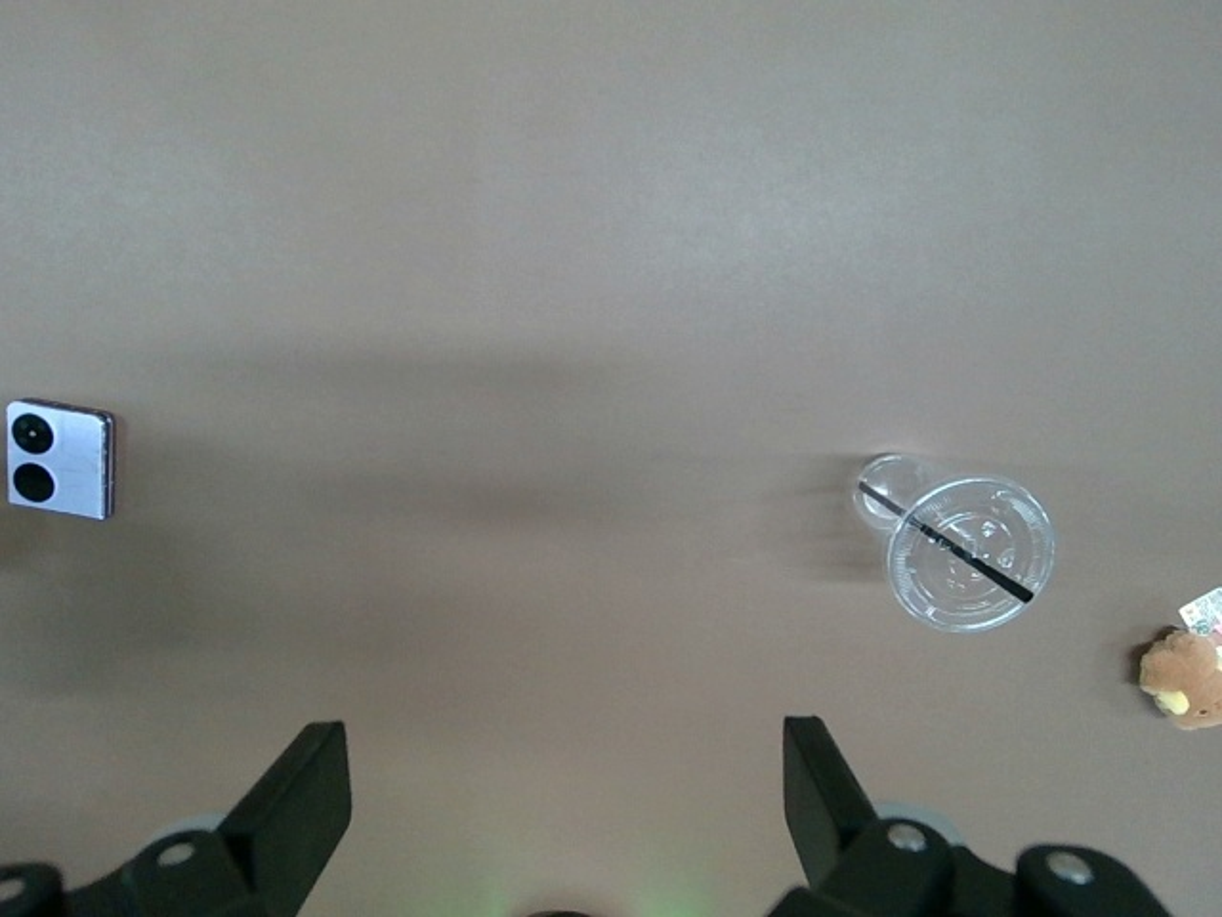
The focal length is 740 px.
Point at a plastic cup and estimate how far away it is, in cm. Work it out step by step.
Location: (969, 539)
Edges: (930, 625), (965, 476)
Apparent size = sqrt((965 - 930)**2 + (625 - 476)**2) = 153 px
Actual size ~ 9.4 cm
Distance from the camera = focal length * actual size / apparent size = 740 * 9.4 / 153 = 45.5 cm
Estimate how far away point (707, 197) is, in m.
0.523
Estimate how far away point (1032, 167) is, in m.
0.512
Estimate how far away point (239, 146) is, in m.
0.523
